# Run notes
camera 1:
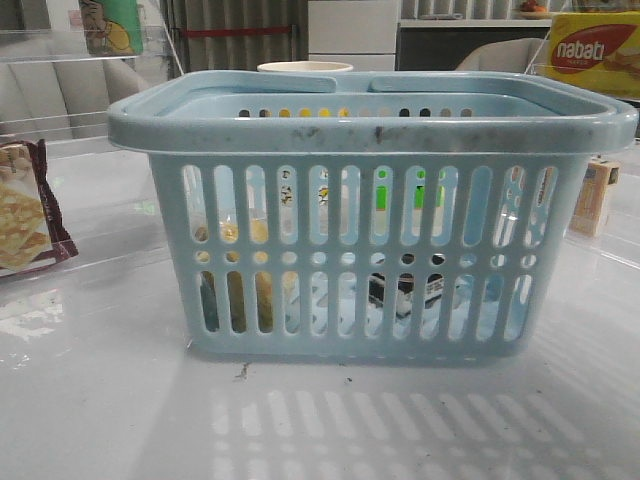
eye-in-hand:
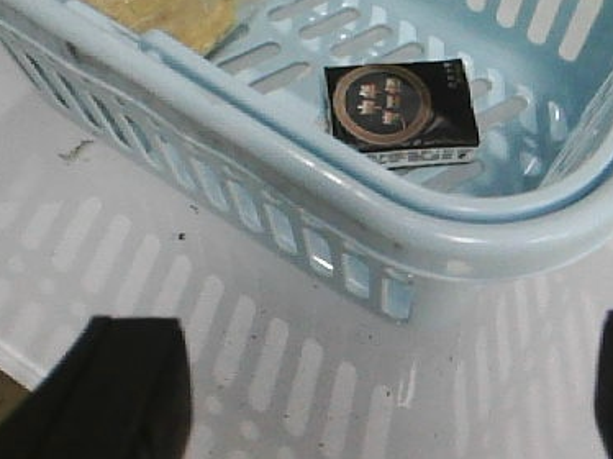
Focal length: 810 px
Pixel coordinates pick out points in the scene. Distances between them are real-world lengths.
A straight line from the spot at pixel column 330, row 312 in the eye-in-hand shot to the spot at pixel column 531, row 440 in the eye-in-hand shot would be 4 inches long.
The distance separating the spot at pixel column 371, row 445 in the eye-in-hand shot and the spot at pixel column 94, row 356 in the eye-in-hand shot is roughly 11 inches.
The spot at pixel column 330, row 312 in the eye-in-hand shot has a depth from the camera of 15 inches.
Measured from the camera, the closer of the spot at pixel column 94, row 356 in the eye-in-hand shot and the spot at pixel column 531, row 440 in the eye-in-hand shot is the spot at pixel column 94, row 356 in the eye-in-hand shot.
